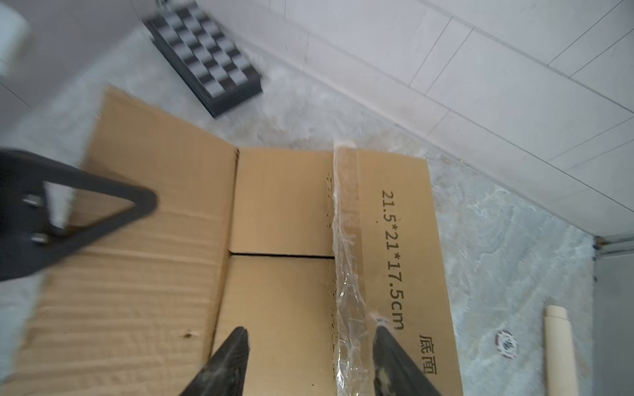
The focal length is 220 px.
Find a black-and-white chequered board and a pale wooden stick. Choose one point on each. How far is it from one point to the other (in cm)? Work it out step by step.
Black-and-white chequered board: pixel (205, 58), depth: about 45.2 cm
Pale wooden stick: pixel (558, 350), depth: about 37.7 cm
Difference in the image plane: about 81.6 cm
Depth difference = 45.2 - 37.7 = 7.5 cm
Distance = sqrt(difference in the image plane^2 + depth difference^2) = sqrt(81.6^2 + 7.5^2) = 81.9 cm
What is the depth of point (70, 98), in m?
0.42
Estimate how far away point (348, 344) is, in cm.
18.2
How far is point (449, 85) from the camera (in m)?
0.43
